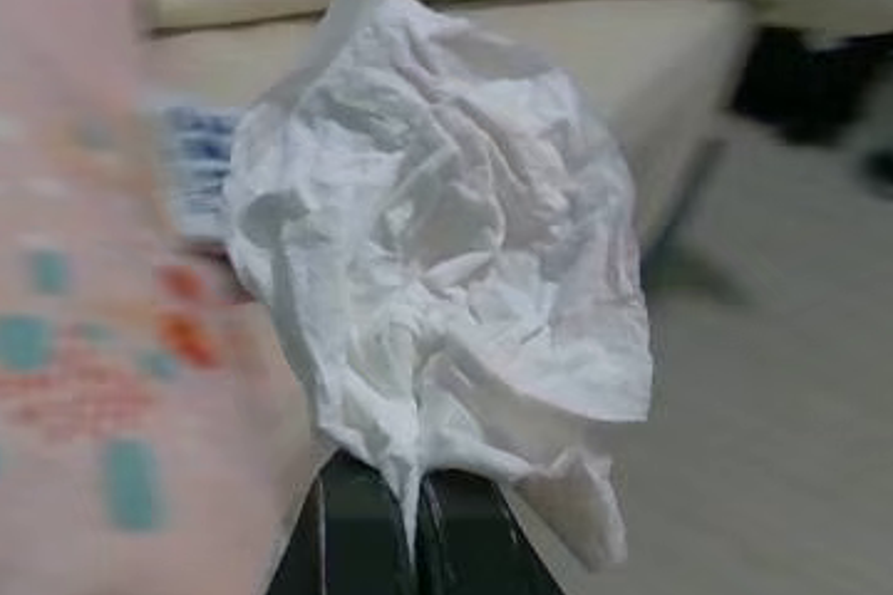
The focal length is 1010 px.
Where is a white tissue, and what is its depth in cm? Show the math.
Pixel: (435, 239)
Endpoints: (229, 236), (640, 293)
Size in pixels = sqrt((640 - 229)^2 + (293 - 236)^2) = 415 px
Physical size ≈ 4.9 cm
Distance = focal length * physical size / size in pixels = 1010 * 4.9 / 415 = 11.9 cm
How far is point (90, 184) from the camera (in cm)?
56.0
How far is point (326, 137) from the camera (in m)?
0.124
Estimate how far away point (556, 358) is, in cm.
11.0
